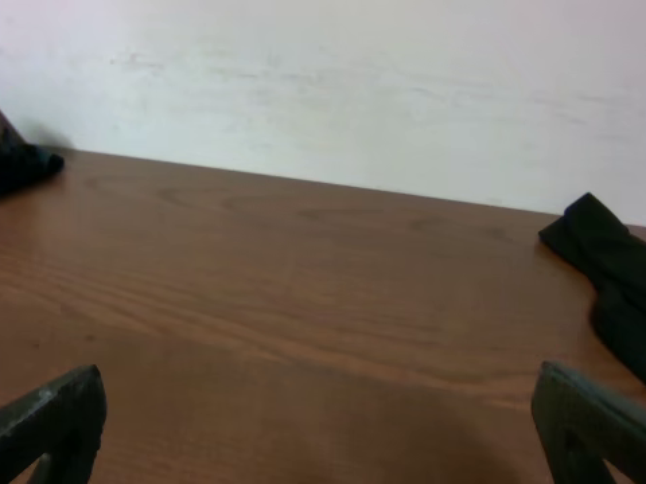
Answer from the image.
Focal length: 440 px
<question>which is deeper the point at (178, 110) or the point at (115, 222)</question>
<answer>It's the point at (178, 110).</answer>
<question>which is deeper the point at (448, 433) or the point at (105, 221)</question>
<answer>It's the point at (105, 221).</answer>
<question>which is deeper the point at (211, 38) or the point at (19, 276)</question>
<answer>It's the point at (211, 38).</answer>
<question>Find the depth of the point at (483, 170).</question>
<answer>Looks like 22.5 inches.</answer>
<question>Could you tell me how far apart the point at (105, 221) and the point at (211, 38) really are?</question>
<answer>I get 10.7 inches.</answer>
